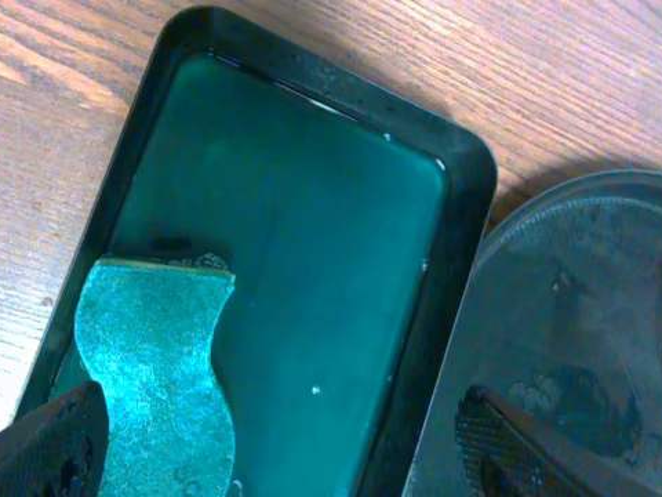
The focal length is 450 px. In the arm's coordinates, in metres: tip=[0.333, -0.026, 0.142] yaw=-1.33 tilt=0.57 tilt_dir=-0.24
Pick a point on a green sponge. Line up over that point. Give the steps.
Green sponge: at (149, 305)
Spot straight below the gripper: (207, 329)
Error right in the picture ≈ -0.027 m
Error up in the picture ≈ 0.011 m
Picture right, in the arm's axes = (cos(yaw), sin(yaw)) = (cos(-1.33), sin(-1.33)) = (0.238, -0.971)
Picture up, in the arm's axes = (-sin(yaw), cos(yaw)) = (0.971, 0.238)
Move = error right · picture right + error up · picture up = -0.027 · (0.238, -0.971) + 0.011 · (0.971, 0.238) = (0.004, 0.029) m
Target = tip + move = (0.333, -0.026) + (0.004, 0.029) = (0.337, 0.003) m
Length of the move = √(0.004² + 0.029²) = 0.029 m
Lined up before the move (within 0.02 m)? 0.029 ≥ 0.02, so no
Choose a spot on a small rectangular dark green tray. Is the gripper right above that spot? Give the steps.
Small rectangular dark green tray: at (287, 171)
Spot straight below the gripper: (207, 329)
Error right in the picture ≈ 0.046 m
Error up in the picture ≈ 0.083 m
Picture right, in the arm's axes = (cos(yaw), sin(yaw)) = (cos(-1.33), sin(-1.33)) = (0.238, -0.971)
Picture up, in the arm's axes = (-sin(yaw), cos(yaw)) = (0.971, 0.238)
Move = error right · picture right + error up · picture up = 0.046 · (0.238, -0.971) + 0.083 · (0.971, 0.238) = (0.092, -0.025) m
Target = tip + move = (0.333, -0.026) + (0.092, -0.025) = (0.425, -0.051) m
Length of the move = √(0.092² + (-0.025)²) = 0.095 m
Lined up (within 0.02 m)? 0.095 ≥ 0.02, so no
